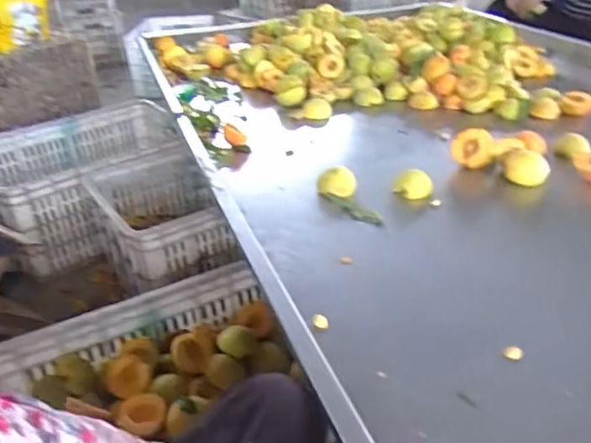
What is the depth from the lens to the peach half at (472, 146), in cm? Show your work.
Edges: (449, 147), (493, 147)
Physical size parallel to the image plane ≈ 7.7 cm
Apparent size = 493 − 449 = 44 px
Focal length ≈ 560 px
Distance from the camera = focal length × physical size / apparent size = 560 × 7.7 / 44 = 98.0 cm
